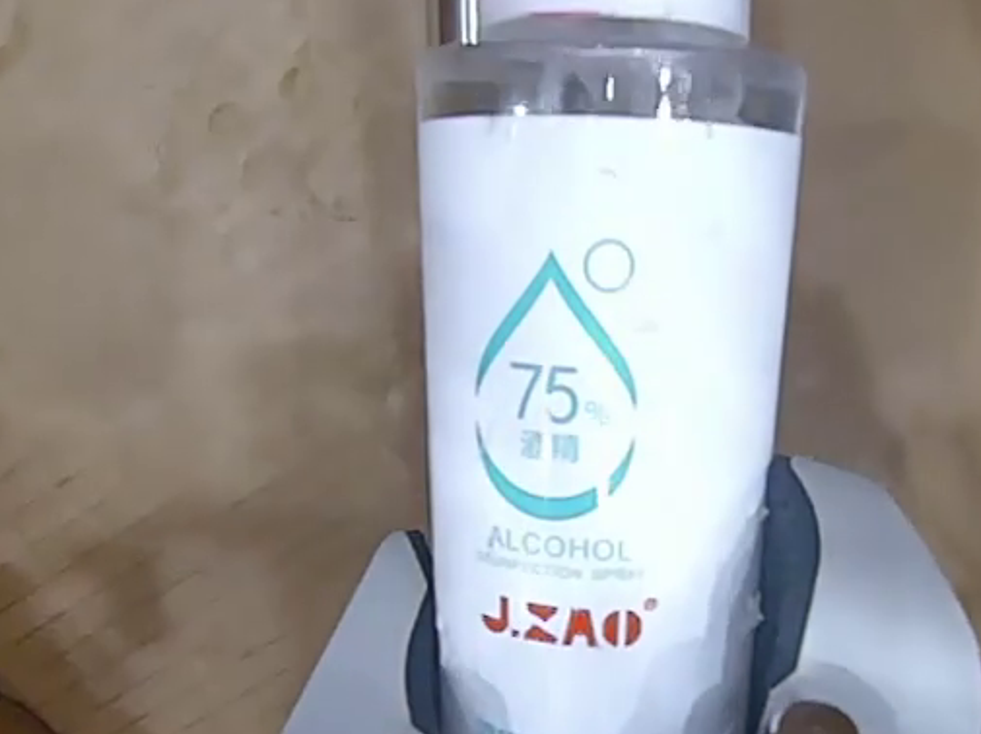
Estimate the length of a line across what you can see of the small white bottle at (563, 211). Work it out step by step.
Actual size: about 3.9 cm
Opposite edges: (422, 211), (795, 211)
Apparent size = 795 - 422 = 373 px
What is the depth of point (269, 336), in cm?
16.2
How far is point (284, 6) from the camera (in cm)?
14.1
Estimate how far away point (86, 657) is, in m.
0.183
